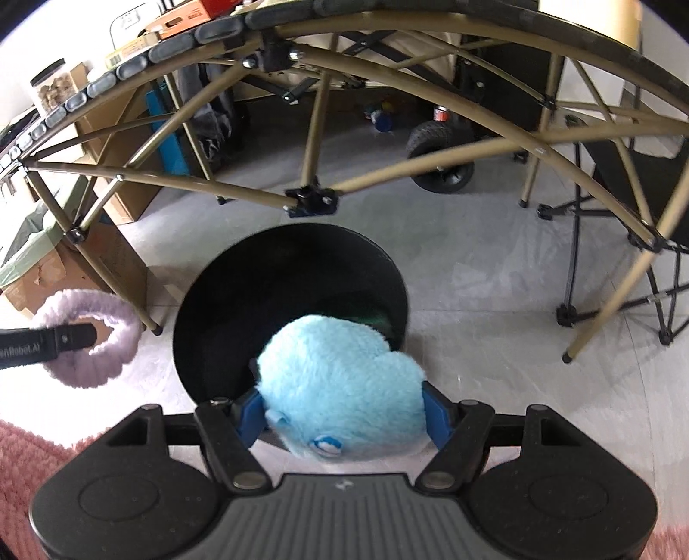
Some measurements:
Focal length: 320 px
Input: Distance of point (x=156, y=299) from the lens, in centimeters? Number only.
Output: 66.5
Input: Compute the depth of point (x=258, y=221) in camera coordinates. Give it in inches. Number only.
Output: 29.9
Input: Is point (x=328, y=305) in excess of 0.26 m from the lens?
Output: Yes
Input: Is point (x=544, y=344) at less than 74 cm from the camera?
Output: Yes
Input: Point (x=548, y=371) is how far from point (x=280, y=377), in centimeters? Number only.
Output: 52.8
